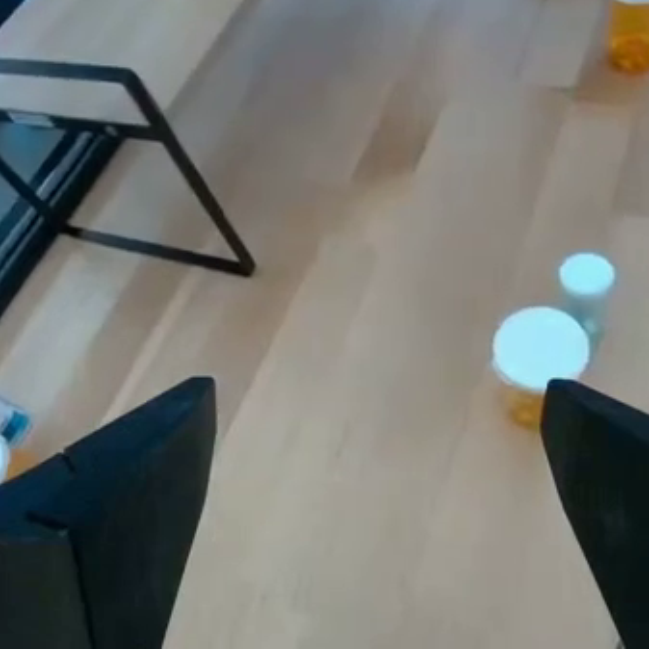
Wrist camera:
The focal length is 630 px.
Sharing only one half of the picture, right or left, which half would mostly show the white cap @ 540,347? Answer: right
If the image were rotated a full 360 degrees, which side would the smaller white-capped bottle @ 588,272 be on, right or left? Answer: right
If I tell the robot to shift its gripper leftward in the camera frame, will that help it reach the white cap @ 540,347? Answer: no
